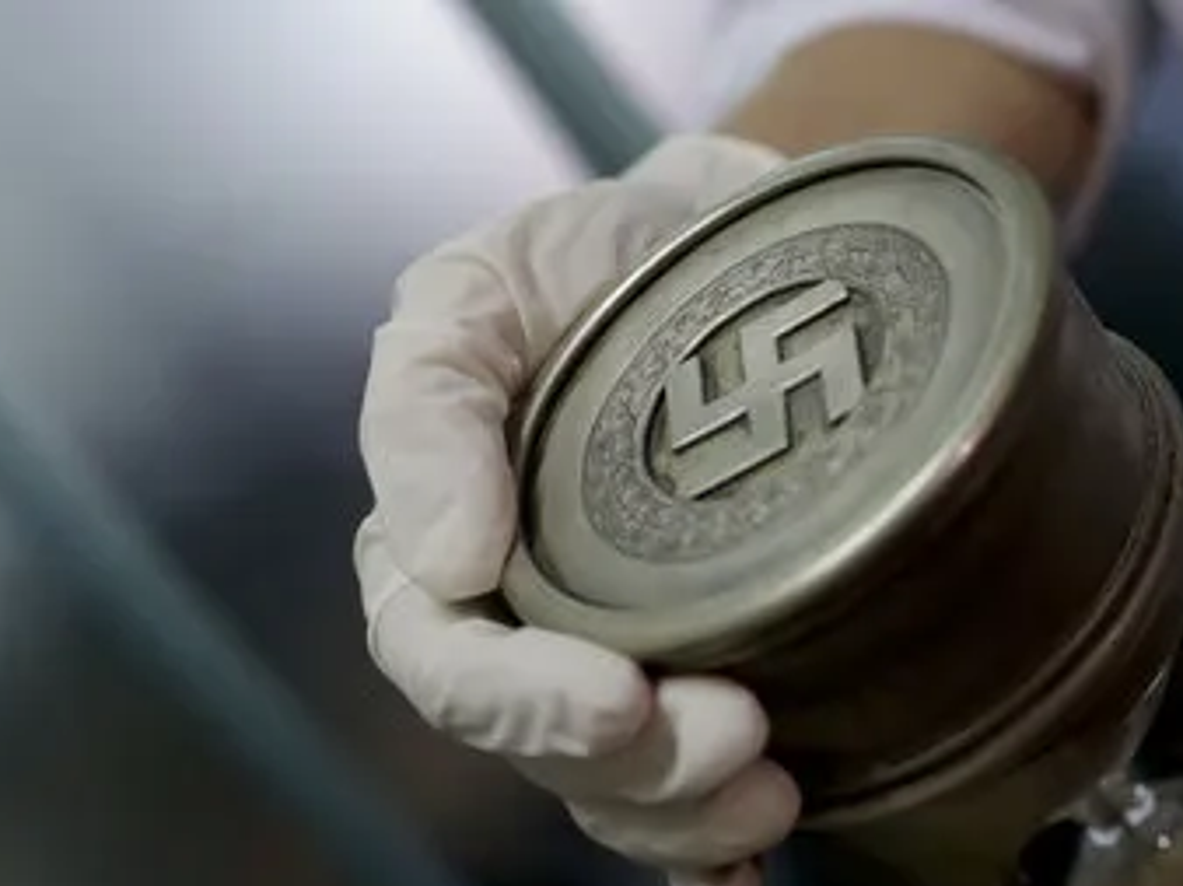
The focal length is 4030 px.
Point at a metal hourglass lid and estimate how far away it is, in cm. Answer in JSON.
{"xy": [855, 464], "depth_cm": 65.0}
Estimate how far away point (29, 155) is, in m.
0.90
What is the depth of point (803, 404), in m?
0.67
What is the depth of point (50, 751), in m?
0.92
